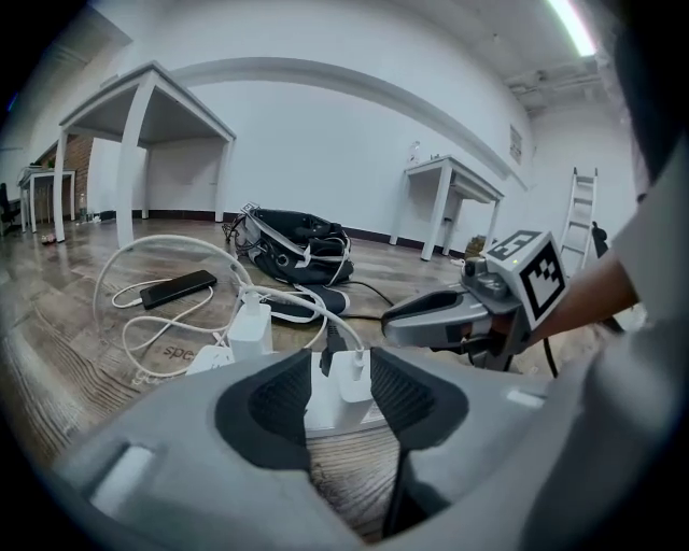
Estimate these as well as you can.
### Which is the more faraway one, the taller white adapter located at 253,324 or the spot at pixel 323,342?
The spot at pixel 323,342, by depth.

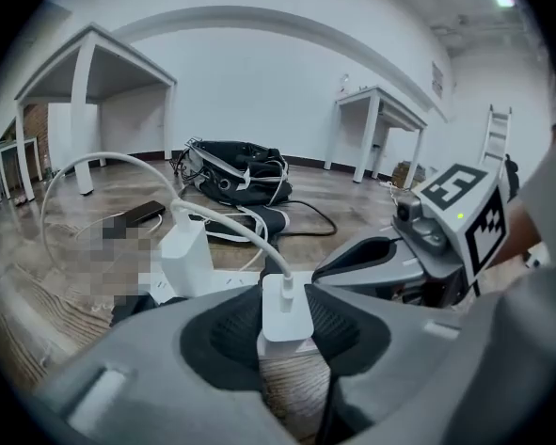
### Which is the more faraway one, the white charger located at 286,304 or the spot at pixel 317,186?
The spot at pixel 317,186, by depth.

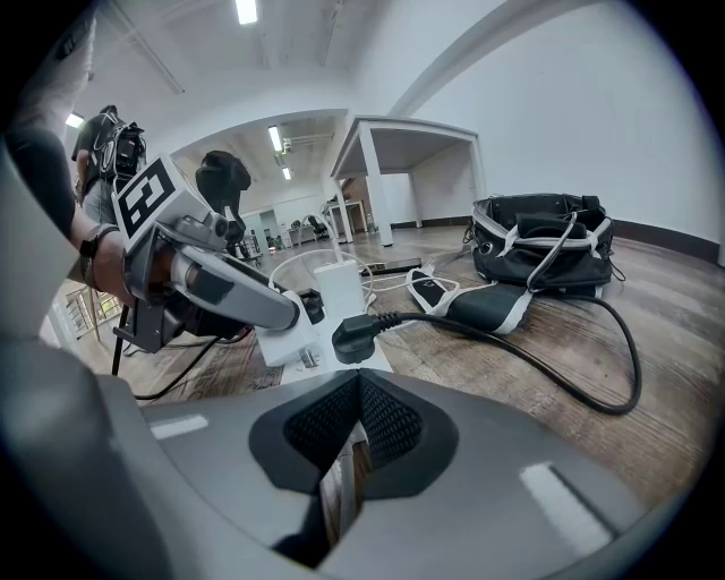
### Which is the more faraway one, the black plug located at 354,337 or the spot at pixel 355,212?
The spot at pixel 355,212, by depth.

